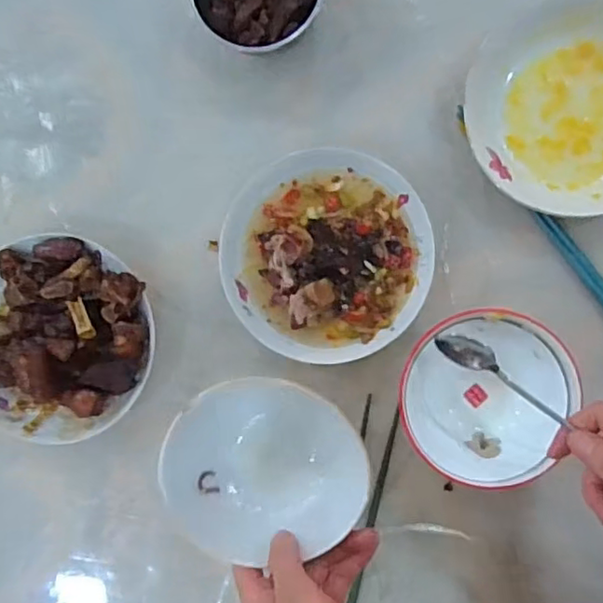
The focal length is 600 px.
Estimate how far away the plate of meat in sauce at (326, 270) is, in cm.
48.8
